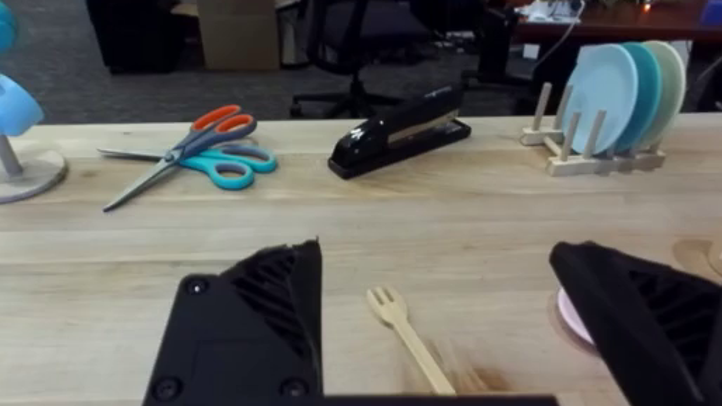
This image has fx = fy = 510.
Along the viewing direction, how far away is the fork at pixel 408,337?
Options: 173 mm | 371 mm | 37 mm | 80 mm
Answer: 371 mm
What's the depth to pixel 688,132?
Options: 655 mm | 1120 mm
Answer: 655 mm
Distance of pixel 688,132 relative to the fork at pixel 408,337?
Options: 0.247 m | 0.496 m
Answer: 0.496 m
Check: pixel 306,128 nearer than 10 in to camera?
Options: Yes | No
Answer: No
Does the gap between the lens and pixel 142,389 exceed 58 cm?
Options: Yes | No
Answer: No
